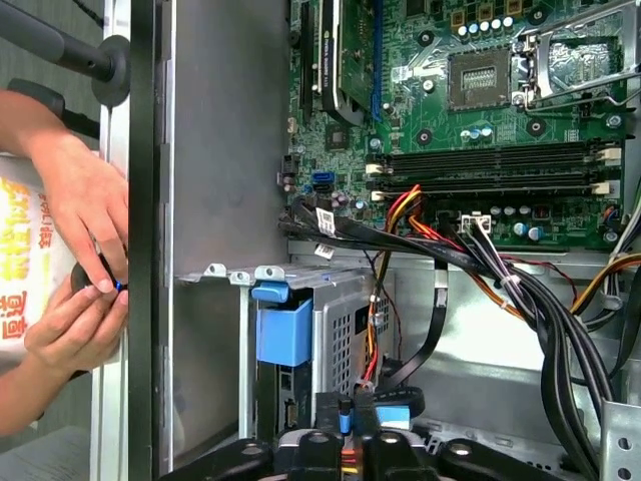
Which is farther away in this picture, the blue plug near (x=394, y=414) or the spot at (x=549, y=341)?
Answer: the spot at (x=549, y=341)
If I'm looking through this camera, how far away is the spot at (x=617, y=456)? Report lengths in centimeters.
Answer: 13.0 centimeters
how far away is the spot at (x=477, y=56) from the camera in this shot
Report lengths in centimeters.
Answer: 27.9 centimeters
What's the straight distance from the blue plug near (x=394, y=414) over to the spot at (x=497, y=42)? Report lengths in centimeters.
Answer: 25.6 centimeters
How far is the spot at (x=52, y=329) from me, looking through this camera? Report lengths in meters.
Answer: 0.395 meters
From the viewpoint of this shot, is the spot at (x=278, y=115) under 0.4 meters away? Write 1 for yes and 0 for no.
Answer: 1
